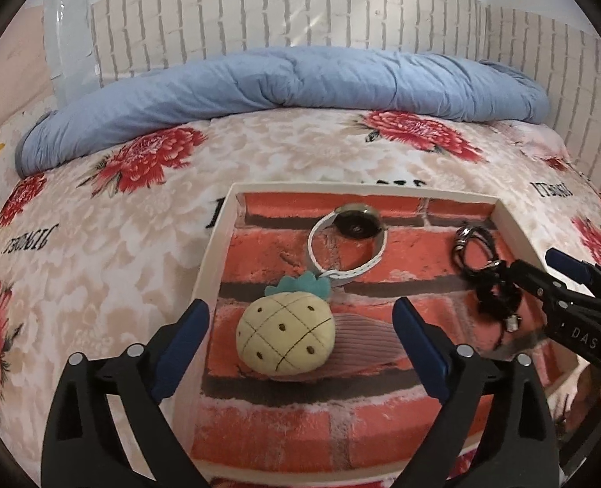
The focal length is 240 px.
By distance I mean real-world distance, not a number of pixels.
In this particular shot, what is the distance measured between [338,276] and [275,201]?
0.113 m

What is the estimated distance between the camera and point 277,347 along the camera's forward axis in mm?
118

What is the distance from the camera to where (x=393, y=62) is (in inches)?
19.55

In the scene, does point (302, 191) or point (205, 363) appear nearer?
point (205, 363)

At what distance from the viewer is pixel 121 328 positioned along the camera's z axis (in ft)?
0.509

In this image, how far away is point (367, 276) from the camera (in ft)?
0.646

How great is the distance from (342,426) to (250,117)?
55.1 centimetres

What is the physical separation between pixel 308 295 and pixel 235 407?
9.0cm

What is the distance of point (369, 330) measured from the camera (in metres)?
0.144

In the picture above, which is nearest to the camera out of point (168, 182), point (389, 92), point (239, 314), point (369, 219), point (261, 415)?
point (261, 415)

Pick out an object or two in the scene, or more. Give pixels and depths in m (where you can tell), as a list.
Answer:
- shallow tray [216, 256]: 0.187 m
- soft pineapple charm [285, 338]: 0.120 m
- rolled blue quilt [299, 83]: 0.460 m
- white brick wall [338, 18]
- fuzzy flower blanket [104, 260]: 0.203 m

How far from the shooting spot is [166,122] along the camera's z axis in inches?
17.97

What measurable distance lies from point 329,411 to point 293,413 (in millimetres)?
23

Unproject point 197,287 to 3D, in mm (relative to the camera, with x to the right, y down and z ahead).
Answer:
(-69, 29, 151)

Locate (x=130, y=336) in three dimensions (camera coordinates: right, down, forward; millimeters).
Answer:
(-140, 78, 152)

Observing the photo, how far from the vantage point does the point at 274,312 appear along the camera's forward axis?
132 mm

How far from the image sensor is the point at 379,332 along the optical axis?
0.475 feet

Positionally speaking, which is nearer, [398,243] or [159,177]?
[398,243]
